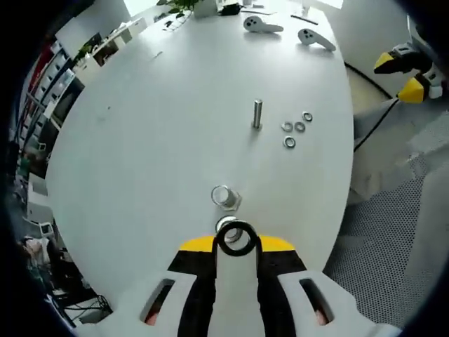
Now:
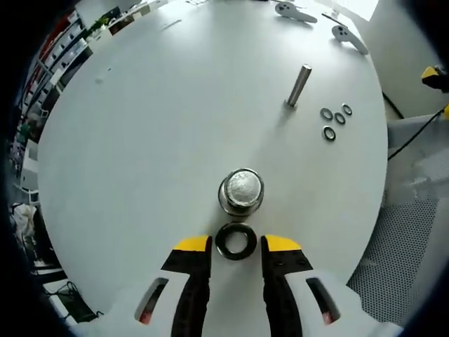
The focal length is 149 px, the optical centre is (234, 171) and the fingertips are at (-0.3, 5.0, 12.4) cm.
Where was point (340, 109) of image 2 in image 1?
[300, 118]
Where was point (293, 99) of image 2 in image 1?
[256, 122]
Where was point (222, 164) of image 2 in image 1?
[209, 183]
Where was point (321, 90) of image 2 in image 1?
[283, 105]
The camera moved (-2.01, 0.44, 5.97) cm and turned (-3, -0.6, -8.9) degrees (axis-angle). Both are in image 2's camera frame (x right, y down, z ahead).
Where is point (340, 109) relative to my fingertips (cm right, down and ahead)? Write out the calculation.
In image 1: (300, 118)
Lens distortion: too large to triangulate
Estimated depth: about 15.6 cm
Right of the camera: about 14.8 cm
Down from the camera: about -8.6 cm
Offset = (right, down, depth) - fingertips = (14.8, -8.6, 15.6) - (-0.3, 5.0, 12.4) = (15.1, -13.6, 3.2) cm
Between the fingers? no
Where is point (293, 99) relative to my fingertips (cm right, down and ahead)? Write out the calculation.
In image 1: (256, 122)
Lens distortion: too large to triangulate
Estimated depth: about 13.8 cm
Right of the camera: about 6.3 cm
Down from the camera: about -7.8 cm
Offset = (right, down, depth) - fingertips = (6.3, -7.8, 13.8) - (-0.3, 5.0, 12.4) = (6.6, -12.8, 1.4) cm
Between the fingers? no
